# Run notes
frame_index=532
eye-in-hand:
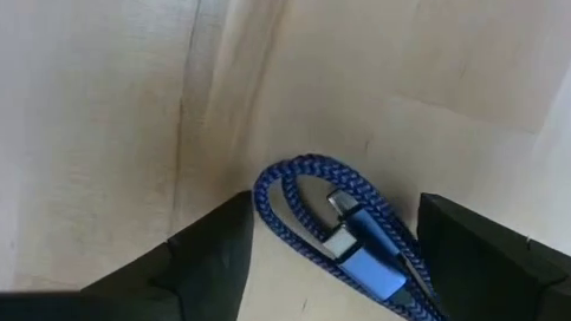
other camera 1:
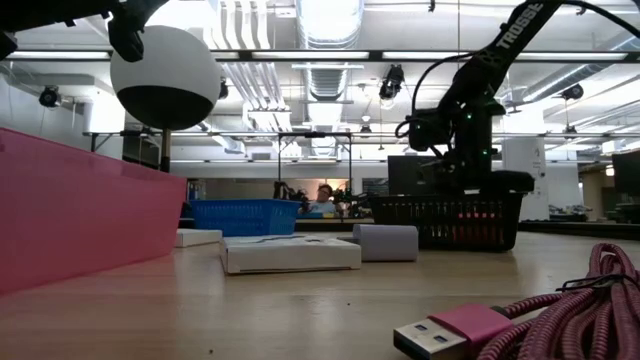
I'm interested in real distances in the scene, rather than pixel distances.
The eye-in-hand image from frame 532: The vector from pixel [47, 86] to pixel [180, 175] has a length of 0.037 m.
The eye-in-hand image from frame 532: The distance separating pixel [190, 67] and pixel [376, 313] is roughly 0.087 m.
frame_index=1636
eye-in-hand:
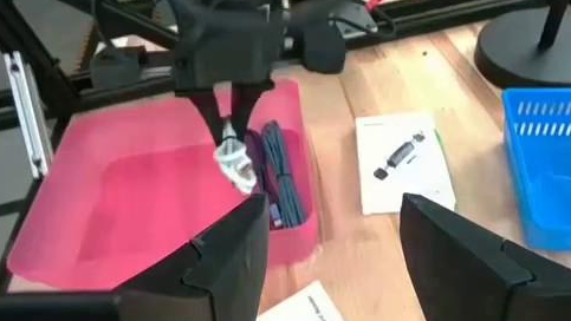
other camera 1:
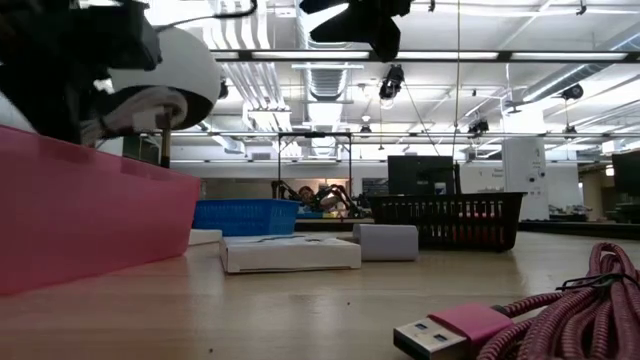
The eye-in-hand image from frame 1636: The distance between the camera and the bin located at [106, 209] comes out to 0.421 m.
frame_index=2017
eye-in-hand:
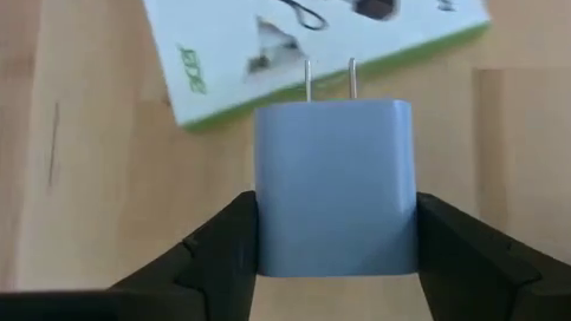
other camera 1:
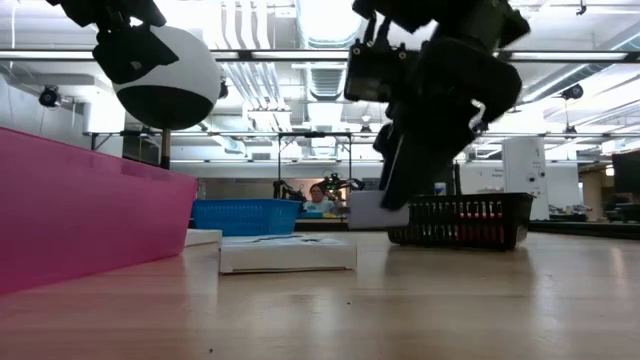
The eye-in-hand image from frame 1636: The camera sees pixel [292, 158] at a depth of 0.421 m.
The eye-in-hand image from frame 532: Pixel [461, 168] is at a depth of 0.100 m.
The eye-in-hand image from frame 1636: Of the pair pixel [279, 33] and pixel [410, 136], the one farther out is pixel [410, 136].
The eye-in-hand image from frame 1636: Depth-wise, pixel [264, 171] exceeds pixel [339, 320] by 0.113 m.
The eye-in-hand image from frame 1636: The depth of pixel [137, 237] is 0.391 m.
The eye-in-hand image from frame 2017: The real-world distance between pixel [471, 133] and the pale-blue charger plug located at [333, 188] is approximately 0.075 m.
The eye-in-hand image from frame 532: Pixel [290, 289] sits 0.112 m from the camera.
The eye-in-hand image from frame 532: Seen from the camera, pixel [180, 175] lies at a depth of 0.100 m.
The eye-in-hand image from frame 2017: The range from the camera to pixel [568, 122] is 0.136 m.
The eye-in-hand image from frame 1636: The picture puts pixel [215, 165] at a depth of 0.434 m.
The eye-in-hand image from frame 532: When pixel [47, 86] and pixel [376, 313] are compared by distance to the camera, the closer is pixel [47, 86].
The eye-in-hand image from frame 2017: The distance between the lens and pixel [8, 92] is 0.163 m.
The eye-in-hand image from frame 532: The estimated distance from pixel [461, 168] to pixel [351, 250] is 0.036 m.
